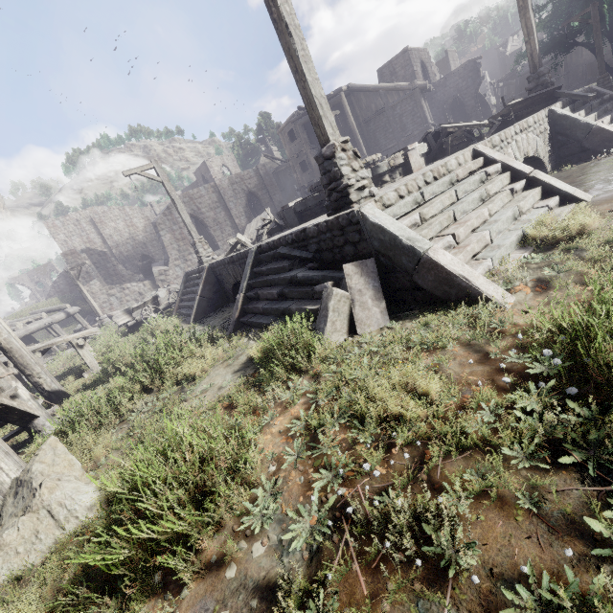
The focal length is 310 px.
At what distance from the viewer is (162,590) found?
7.15 feet

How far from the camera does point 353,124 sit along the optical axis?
25625mm

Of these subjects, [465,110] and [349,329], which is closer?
[349,329]

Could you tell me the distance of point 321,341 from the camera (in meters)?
4.07

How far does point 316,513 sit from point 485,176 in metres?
6.39

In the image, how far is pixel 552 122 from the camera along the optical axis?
846 cm

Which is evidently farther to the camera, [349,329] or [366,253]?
[366,253]

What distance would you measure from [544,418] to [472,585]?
3.56 feet

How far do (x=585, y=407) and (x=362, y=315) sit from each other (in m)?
2.71

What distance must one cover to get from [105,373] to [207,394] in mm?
5113

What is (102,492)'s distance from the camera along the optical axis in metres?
3.30

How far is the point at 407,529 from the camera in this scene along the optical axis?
1847mm

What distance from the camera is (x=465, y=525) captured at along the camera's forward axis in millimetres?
1753

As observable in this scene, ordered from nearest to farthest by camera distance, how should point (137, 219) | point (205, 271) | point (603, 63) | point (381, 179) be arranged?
point (381, 179)
point (205, 271)
point (603, 63)
point (137, 219)

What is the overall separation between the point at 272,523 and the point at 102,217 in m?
49.2

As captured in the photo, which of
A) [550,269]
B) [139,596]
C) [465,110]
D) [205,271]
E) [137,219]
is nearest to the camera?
[139,596]

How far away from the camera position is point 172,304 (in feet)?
54.0

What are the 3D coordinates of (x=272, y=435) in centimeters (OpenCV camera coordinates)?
(-36, 137, 325)

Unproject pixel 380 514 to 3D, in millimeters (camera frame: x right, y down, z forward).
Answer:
(471, 1323, 1946)

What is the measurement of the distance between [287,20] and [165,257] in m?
26.1

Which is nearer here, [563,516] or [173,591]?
[563,516]

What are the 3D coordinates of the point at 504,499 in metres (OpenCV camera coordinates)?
(1.15, 1.12, 1.79)

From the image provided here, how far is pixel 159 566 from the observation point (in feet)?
7.36
